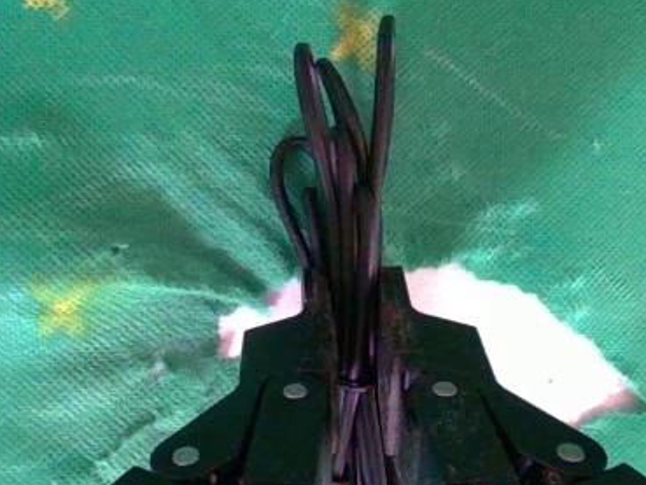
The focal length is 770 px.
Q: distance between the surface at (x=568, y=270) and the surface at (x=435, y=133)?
4.7 cm
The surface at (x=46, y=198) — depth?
16.3 cm
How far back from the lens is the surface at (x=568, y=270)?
18.8 cm
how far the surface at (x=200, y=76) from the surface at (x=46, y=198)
4.3 cm
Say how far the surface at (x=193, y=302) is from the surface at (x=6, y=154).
5.1 cm
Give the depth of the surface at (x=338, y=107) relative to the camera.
16.3 cm
